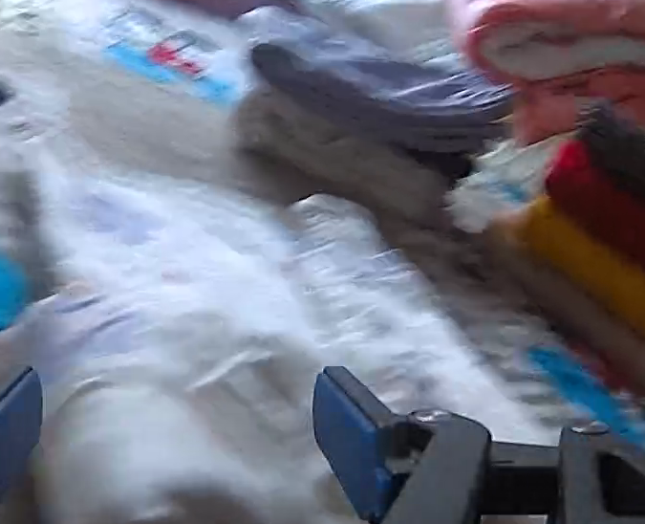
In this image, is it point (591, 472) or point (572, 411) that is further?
point (572, 411)

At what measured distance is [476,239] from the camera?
70.3cm

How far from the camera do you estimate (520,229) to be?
0.668 meters

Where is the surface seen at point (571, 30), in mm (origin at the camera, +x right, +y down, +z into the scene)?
(411, -356, 1049)

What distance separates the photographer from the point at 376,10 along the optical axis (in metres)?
1.412

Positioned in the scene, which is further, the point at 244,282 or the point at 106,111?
the point at 106,111

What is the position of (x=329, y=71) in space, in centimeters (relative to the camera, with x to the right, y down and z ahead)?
(0.9, -16.4, 60.1)

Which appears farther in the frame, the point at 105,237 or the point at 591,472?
the point at 105,237

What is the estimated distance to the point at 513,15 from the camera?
105.0 cm

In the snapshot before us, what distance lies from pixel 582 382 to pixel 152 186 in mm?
369

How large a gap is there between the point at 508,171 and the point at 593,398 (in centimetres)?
60.3

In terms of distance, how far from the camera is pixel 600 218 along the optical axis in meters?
0.633

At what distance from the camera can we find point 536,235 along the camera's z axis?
2.153 feet

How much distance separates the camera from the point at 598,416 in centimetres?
50.8

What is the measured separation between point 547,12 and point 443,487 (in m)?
1.098

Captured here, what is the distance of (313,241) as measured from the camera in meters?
0.478

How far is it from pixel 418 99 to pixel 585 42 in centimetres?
56.0

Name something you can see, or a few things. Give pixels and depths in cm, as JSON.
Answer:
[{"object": "rolled pink quilt", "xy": [608, 23], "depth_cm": 103.3}]
